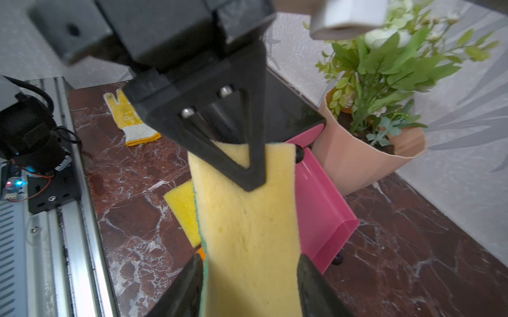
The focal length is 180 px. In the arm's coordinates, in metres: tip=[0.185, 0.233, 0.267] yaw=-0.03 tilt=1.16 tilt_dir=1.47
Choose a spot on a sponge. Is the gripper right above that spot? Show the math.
Sponge: at (247, 219)
Spot straight below the gripper: (246, 265)
Gap right in the picture ≈ -0.001 m
Gap up in the picture ≈ 0.023 m
Picture right, in the arm's axes = (cos(yaw), sin(yaw)) = (cos(-0.03), sin(-0.03)) = (1.000, -0.030)
Picture up, in the arm's axes = (-sin(yaw), cos(yaw)) = (0.030, 1.000)
Move = gap right × picture right + gap up × picture up = -0.001 × (1.000, -0.030) + 0.023 × (0.030, 1.000) = (0.000, 0.023) m
Goal = tip + move = (0.185, 0.233) + (0.000, 0.023) = (0.185, 0.256) m
Length of the move = √(0.000² + 0.023²) = 0.023 m
Lined up (within 0.02 m)? 0.023 ≥ 0.02, so no
